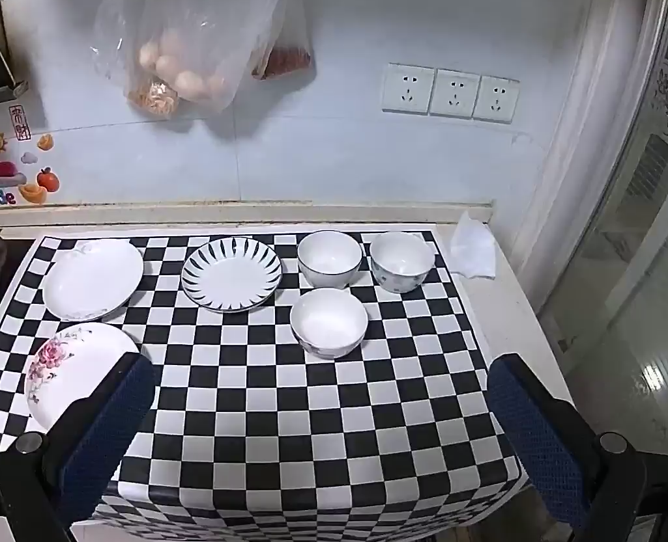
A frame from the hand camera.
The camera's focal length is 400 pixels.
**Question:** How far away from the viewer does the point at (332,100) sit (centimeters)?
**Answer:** about 65.9cm

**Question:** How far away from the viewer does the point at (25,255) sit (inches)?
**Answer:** about 26.8in

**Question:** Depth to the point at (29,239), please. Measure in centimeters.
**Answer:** about 73.2cm

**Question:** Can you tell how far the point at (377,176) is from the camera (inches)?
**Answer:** about 30.8in

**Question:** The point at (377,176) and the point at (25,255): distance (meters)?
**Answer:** about 0.777m

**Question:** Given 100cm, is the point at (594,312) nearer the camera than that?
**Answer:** yes

